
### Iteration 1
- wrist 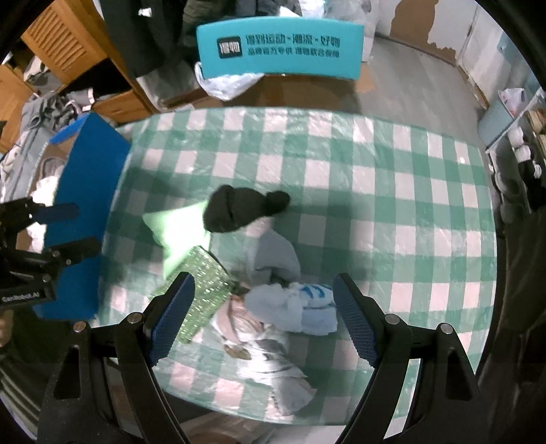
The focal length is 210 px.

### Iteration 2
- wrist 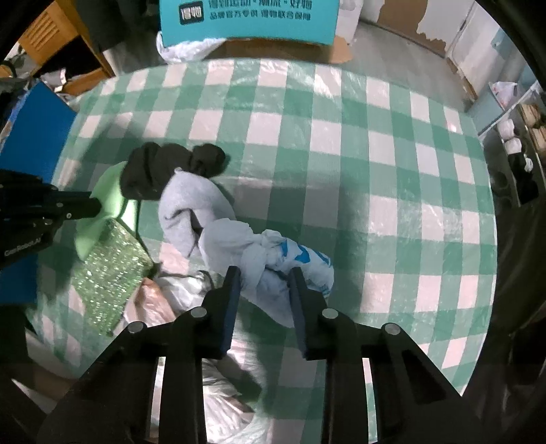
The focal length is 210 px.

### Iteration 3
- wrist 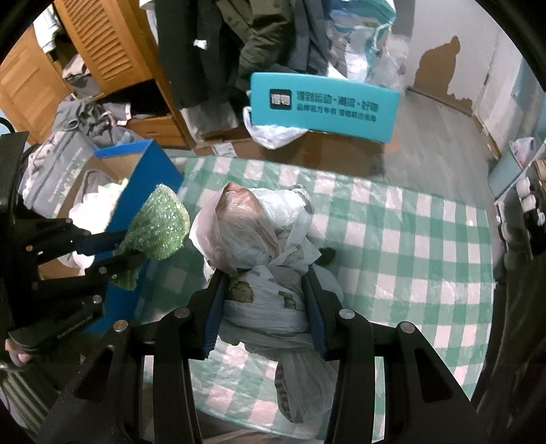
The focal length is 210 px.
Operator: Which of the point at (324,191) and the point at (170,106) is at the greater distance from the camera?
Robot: point at (170,106)
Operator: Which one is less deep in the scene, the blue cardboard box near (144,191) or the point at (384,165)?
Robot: blue cardboard box near (144,191)
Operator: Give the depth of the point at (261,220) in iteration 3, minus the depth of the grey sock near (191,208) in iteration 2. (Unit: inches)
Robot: -1.2
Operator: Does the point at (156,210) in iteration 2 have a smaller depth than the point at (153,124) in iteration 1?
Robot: Yes.
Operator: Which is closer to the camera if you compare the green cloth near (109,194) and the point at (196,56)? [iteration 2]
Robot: green cloth near (109,194)
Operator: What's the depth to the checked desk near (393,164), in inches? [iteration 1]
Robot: 9.1
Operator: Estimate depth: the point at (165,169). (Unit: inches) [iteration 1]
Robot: 10.7
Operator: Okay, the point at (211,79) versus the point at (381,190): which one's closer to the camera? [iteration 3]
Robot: point at (381,190)
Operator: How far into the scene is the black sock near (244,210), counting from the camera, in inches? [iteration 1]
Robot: 8.5
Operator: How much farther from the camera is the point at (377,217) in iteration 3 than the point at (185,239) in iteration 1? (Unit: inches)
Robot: 2.1
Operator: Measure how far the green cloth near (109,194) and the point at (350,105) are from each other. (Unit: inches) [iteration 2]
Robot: 10.0
